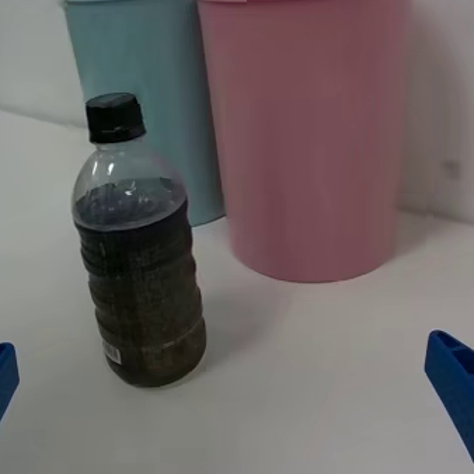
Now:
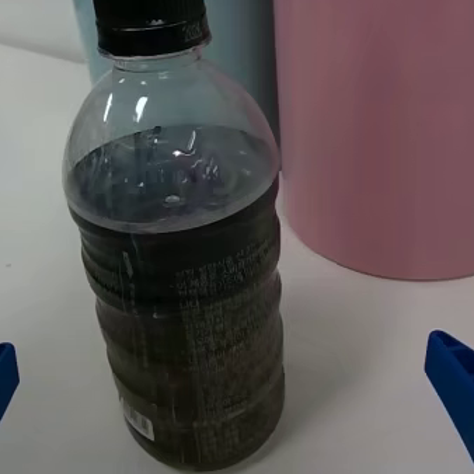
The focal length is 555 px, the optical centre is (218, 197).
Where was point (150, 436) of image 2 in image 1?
[119, 361]
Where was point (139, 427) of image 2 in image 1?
[112, 356]
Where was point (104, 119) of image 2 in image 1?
[92, 176]
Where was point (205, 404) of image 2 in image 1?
[149, 336]
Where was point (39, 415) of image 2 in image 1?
[54, 361]
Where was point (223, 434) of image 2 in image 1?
[161, 358]
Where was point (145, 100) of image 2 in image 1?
[112, 165]
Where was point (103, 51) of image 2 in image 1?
[91, 141]
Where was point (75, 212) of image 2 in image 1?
[76, 223]
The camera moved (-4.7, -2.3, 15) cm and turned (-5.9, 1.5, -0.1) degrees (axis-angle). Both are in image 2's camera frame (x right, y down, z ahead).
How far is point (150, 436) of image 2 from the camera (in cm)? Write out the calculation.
In image 1: (119, 361)
Lens distortion: small
With the camera's turn undone = (119, 361) rotated by (5.9, -1.5, 0.1) degrees = (106, 301)
Parallax in y = 301 - 436 = -135 px
Pixels from centre = 301 - 197 = 104 px
Depth = (focal length * move down - pixels from centre * move ahead) / parallax = (555 * (-2.3) - 104 * 15) / (-135) = (-1276.5 - 1560) / (-135) = -2836.5 / (-135) = 21.0 cm
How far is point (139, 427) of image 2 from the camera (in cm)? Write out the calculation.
In image 1: (112, 356)
Lens distortion: small
With the camera's turn undone = (112, 356) rotated by (5.9, -1.5, 0.1) degrees = (99, 296)
Parallax in y = 296 - 427 = -131 px
Pixels from centre = 296 - 197 = 99 px
Depth = (focal length * move down - pixels from centre * move ahead) / parallax = (555 * (-2.3) - 99 * 15) / (-131) = (-1276.5 - 1485) / (-131) = -2761.5 / (-131) = 21.1 cm
